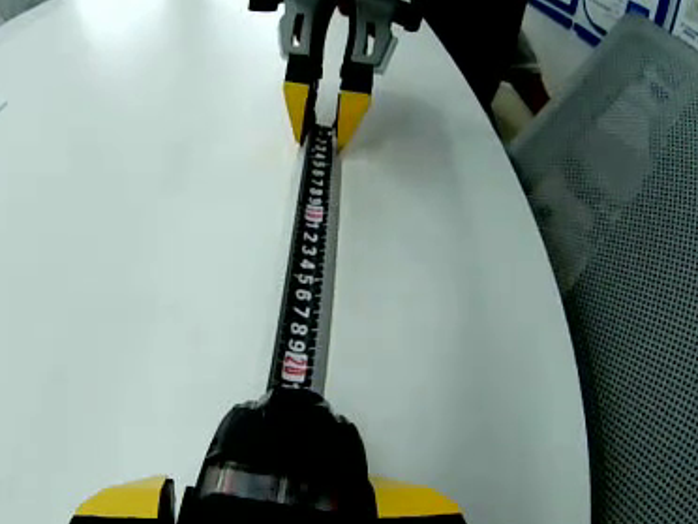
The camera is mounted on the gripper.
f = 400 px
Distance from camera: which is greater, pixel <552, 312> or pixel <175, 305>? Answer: pixel <552, 312>
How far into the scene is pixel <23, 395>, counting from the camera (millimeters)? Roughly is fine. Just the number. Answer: 144
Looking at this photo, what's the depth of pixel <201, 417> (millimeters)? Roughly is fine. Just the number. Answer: 161
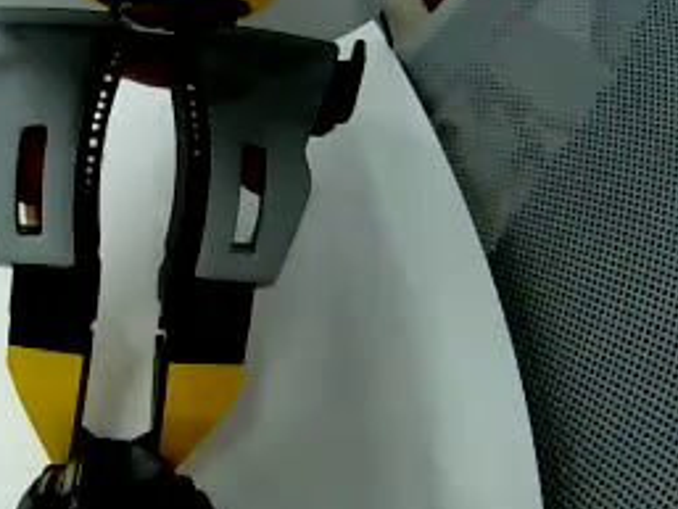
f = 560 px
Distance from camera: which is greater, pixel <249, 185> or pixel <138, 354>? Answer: pixel <138, 354>
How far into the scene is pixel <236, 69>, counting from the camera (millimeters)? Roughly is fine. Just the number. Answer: 127
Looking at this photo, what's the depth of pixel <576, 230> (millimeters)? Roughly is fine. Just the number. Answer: 281
